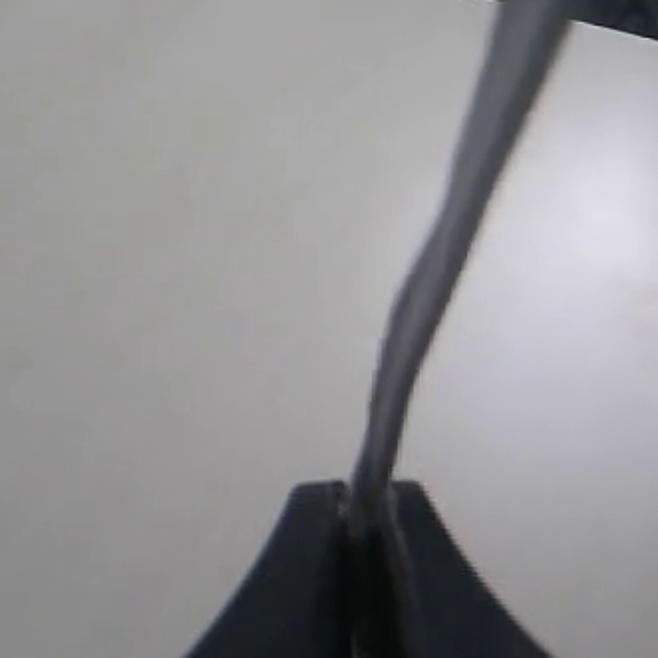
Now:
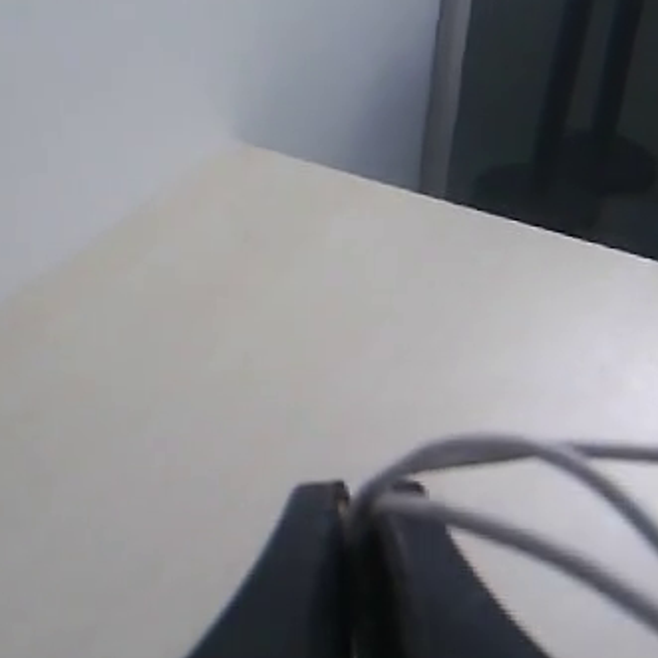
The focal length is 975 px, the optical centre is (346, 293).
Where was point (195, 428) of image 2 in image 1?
[81, 199]
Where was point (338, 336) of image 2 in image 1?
[241, 103]
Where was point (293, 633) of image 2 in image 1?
on the gripper
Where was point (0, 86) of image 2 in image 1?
out of view
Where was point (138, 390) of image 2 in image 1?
[11, 162]
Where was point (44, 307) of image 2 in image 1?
out of view
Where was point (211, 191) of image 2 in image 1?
out of view
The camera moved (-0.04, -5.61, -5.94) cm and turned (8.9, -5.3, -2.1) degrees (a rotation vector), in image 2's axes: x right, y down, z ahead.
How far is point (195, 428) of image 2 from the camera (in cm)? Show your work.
Same point in image 1: (81, 199)
Lens distortion: small
With the camera's turn undone = (81, 199) rotated by (-8.9, 5.3, 2.1) degrees = (177, 343)
Shift in y = 343 - 428 = -85 px
Pixels from centre = 343 - 293 = 50 px
Depth = (focal length * move down - pixels from centre * move ahead) / shift = (975 * (-5.61) - 50 * (-5.94)) / (-85) = (-5469.75 - (-297)) / (-85) = -5172.75 / (-85) = 60.9 cm
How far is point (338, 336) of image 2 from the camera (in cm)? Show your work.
Same point in image 1: (241, 103)
Lens distortion: small
With the camera's turn undone = (241, 103) rotated by (-8.9, 5.3, 2.1) degrees = (337, 255)
Shift in y = 255 - 336 = -81 px
Pixels from centre = 255 - 293 = -38 px
Depth = (focal length * move down - pixels from centre * move ahead) / shift = (975 * (-5.61) - (-38) * (-5.94)) / (-81) = (-5469.75 - 225.72) / (-81) = -5695.47 / (-81) = 70.3 cm
